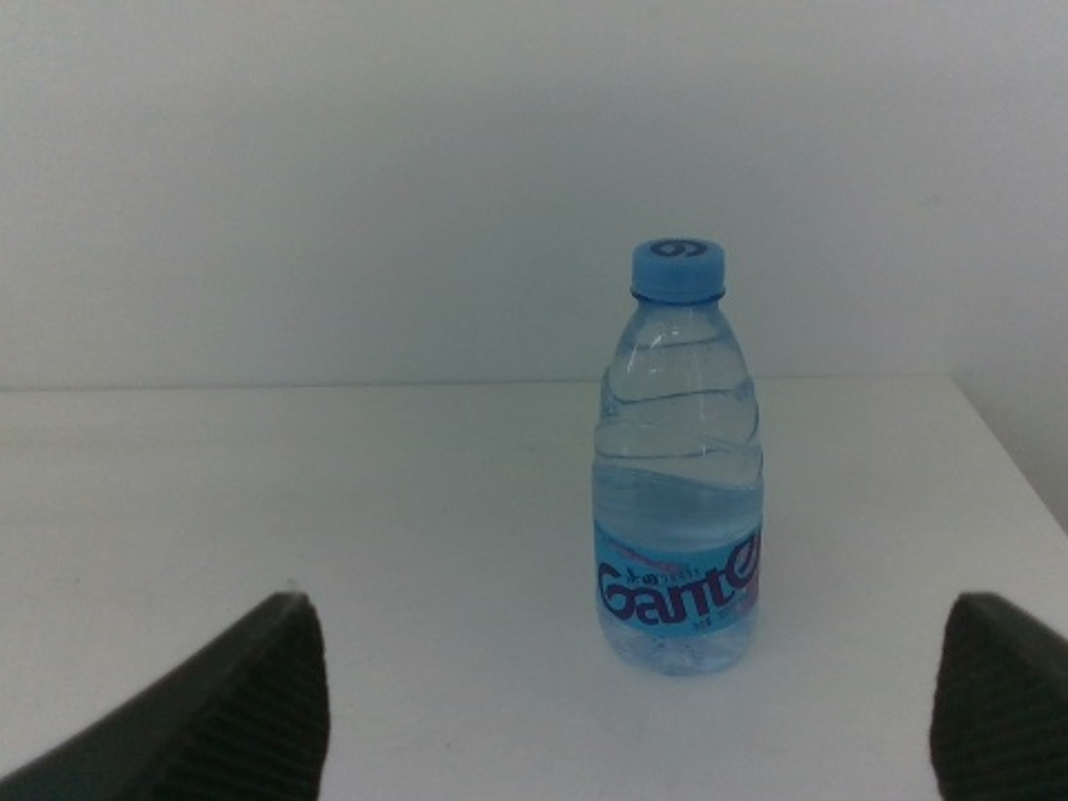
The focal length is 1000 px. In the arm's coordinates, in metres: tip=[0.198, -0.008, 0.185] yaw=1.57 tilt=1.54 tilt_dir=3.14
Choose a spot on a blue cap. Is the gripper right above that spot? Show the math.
Blue cap: pixel (679, 265)
Where the gripper would land: below the picture
Gap right in the picture ≈ 0.028 m
Gap up in the picture ≈ 0.230 m
Picture right, in the arm's axes = (cos(yaw), sin(yaw)) = (cos(1.57), sin(1.57)) = (0.001, 1.000)
Picture up, in the arm's axes = (-sin(yaw), cos(yaw)) = (-1.000, 0.001)
Move = gap right * picture right + gap up * picture up = 0.028 * (0.001, 1.000) + 0.230 * (-1.000, 0.001) = (-0.230, 0.028) m
Target = tip + move = (0.198, -0.008) + (-0.230, 0.028) = (-0.032, 0.020) m
Distance to move = sqrt((-0.230)^2 + 0.028^2) = 0.232 m
Lined up (within 0.02 m)? 0.232 >= 0.02, so no
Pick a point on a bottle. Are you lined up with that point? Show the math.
Bottle: pixel (675, 434)
Where the gripper would land: below the picture
Gap right in the picture ≈ 0.026 m
Gap up in the picture ≈ 0.225 m
Picture right, in the arm's axes = (cos(yaw), sin(yaw)) = (cos(1.57), sin(1.57)) = (0.001, 1.000)
Picture up, in the arm's axes = (-sin(yaw), cos(yaw)) = (-1.000, 0.001)
Move = gap right * picture right + gap up * picture up = 0.026 * (0.001, 1.000) + 0.225 * (-1.000, 0.001) = (-0.225, 0.026) m
Target = tip + move = (0.198, -0.008) + (-0.225, 0.026) = (-0.027, 0.018) m
Distance to move = sqrt((-0.225)^2 + 0.026^2) = 0.226 m
Lined up (within 0.02 m)? 0.226 >= 0.02, so no
